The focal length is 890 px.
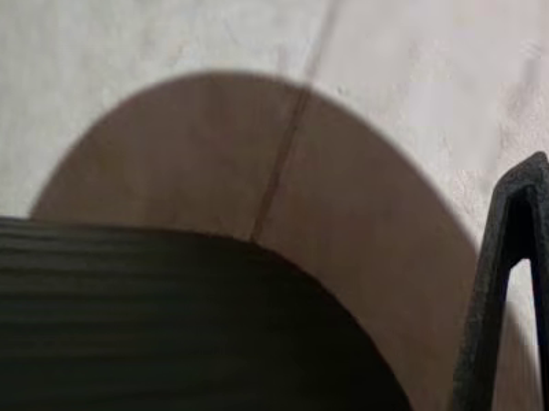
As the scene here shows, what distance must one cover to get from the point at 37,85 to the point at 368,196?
0.17 m

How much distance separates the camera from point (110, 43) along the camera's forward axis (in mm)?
305

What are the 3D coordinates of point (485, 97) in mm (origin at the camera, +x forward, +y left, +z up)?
(191, -46, 24)

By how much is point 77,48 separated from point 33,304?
6.19 inches

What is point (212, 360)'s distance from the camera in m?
0.19

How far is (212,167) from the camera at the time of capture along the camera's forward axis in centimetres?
26.4

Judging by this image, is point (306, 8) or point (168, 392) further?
point (306, 8)

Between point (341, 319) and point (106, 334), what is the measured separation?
0.203ft

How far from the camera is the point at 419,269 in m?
0.20

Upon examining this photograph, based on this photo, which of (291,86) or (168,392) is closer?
(168,392)

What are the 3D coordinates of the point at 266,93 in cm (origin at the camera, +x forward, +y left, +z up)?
(24.7, 0.1, 3.0)

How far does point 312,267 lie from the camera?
0.762ft

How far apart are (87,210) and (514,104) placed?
17.2cm

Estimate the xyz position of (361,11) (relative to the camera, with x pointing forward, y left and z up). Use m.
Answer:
(0.220, -0.022, 0.048)

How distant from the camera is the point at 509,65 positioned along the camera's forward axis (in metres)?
0.19

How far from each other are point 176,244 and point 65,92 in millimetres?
118

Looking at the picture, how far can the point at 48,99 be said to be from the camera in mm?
335

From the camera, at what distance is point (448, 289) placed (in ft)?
0.65

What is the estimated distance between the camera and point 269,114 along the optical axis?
24.6cm

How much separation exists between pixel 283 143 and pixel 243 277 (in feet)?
0.13
